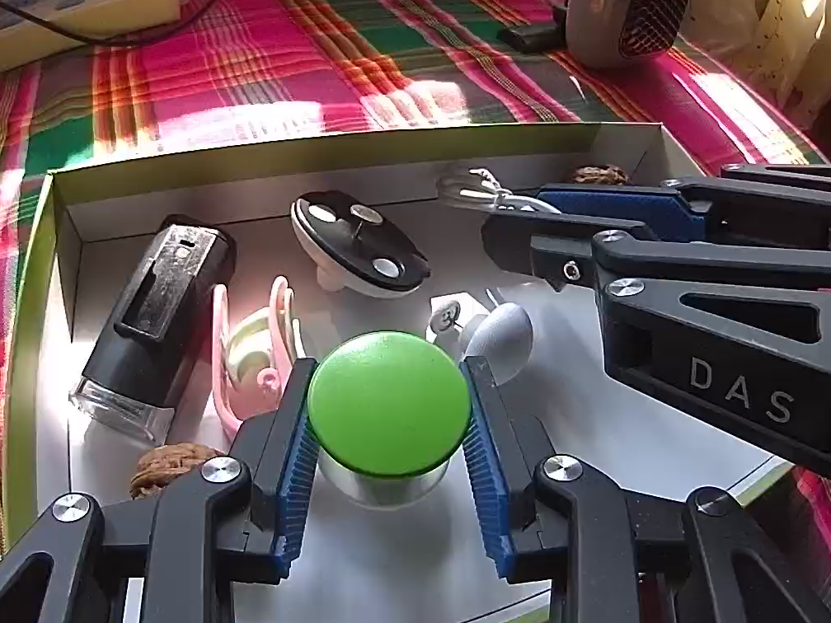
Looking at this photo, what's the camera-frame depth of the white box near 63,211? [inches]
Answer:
5.6 inches
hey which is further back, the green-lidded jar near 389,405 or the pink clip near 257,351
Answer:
the pink clip
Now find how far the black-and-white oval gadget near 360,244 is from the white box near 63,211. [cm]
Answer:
9.9 centimetres
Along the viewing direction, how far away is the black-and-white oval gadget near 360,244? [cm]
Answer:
15.2 centimetres
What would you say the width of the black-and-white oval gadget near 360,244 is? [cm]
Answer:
3.0 centimetres
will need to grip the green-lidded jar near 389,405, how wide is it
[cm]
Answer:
3.3 centimetres
